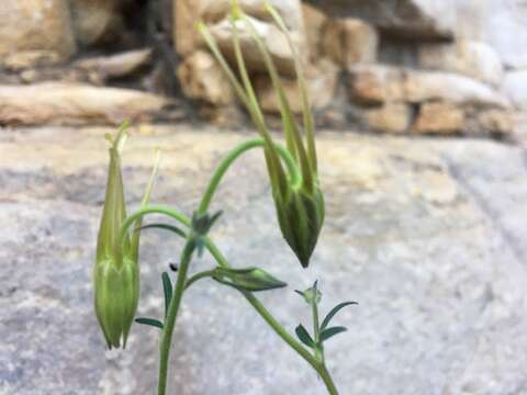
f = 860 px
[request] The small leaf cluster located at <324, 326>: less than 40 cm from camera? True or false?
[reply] True.
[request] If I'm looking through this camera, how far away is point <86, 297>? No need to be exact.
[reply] It's about 32 cm away.
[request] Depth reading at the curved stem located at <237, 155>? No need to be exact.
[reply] Depth: 20 cm.
